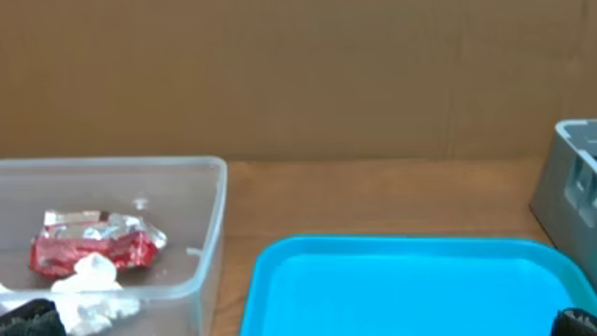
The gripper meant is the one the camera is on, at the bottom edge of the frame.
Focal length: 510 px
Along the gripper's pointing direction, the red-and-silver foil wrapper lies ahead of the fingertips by 12 inches.
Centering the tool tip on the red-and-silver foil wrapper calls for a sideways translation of 8 inches left.
